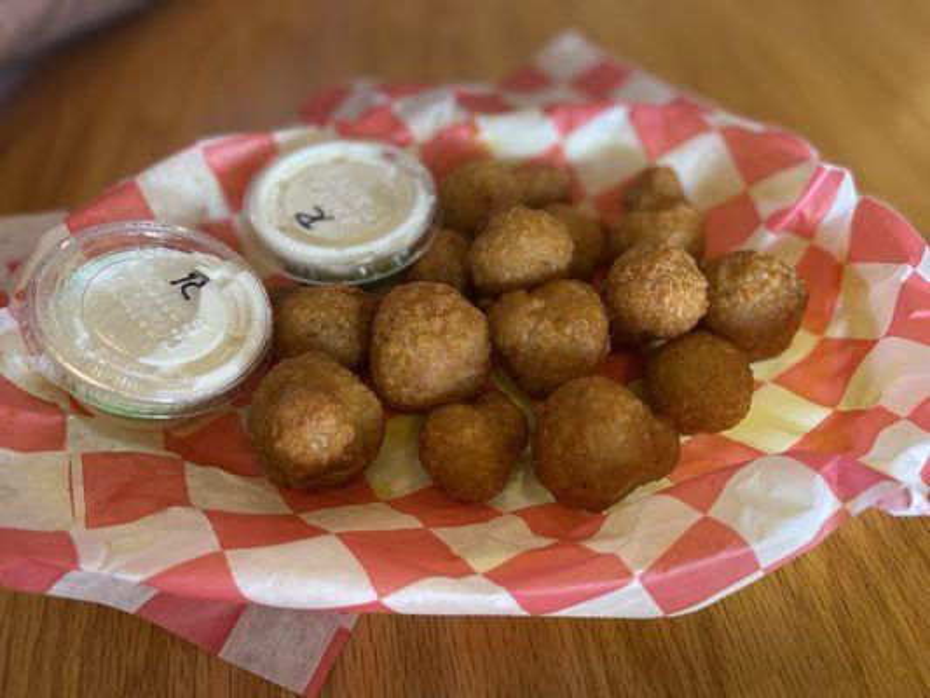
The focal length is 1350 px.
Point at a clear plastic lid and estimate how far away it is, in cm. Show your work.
Location: (147, 320)
Endpoints: (23, 304), (269, 335)
Apparent size = √((269 − 23)² + (335 − 304)²) = 248 px
Actual size ≈ 7.2 cm
Distance from the camera = focal length × actual size ÷ apparent size = 1350 × 7.2 ÷ 248 = 39.2 cm
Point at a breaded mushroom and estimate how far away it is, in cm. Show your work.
Location: (314, 423)
Endpoints: (278, 363), (349, 479)
Apparent size = √((349 − 278)² + (479 − 363)²) = 136 px
Actual size ≈ 3.7 cm
Distance from the camera = focal length × actual size ÷ apparent size = 1350 × 3.7 ÷ 136 = 36.7 cm
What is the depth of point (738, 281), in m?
0.402
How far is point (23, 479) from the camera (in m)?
0.364
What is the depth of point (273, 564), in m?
0.346
